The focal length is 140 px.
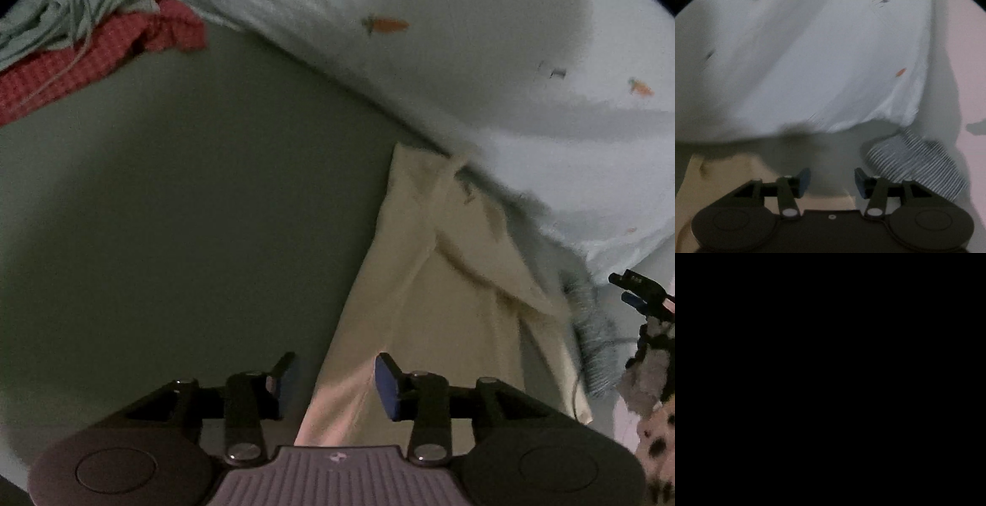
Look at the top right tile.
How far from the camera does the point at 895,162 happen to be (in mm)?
287

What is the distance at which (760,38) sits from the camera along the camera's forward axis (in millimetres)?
191

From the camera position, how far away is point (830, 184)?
0.289 metres

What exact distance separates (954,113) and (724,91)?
0.582 meters

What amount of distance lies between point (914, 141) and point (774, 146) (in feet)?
1.235

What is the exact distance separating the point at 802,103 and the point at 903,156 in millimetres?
256

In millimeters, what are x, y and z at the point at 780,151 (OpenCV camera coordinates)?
(-134, 43, 348)

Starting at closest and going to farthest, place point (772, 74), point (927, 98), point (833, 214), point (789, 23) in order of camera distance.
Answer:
point (833, 214) → point (789, 23) → point (772, 74) → point (927, 98)

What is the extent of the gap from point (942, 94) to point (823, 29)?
363mm

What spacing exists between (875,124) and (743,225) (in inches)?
16.74

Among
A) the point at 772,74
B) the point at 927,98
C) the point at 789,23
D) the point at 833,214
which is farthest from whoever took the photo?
the point at 927,98

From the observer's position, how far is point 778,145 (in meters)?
0.364

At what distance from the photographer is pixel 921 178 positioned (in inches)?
9.83

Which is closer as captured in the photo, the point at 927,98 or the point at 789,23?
the point at 789,23

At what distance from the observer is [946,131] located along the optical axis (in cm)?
33.1

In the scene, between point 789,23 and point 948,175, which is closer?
point 789,23

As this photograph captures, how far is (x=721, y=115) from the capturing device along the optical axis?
0.888 ft

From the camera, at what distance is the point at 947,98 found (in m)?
0.311

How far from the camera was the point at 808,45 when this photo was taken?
22.5cm

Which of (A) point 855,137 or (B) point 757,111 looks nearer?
(B) point 757,111

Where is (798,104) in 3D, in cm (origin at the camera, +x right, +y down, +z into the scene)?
(-7.7, -6.7, 31.0)

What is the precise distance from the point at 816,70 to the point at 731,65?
0.581 feet

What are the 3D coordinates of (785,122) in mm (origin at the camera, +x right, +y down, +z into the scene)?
(-115, -31, 334)
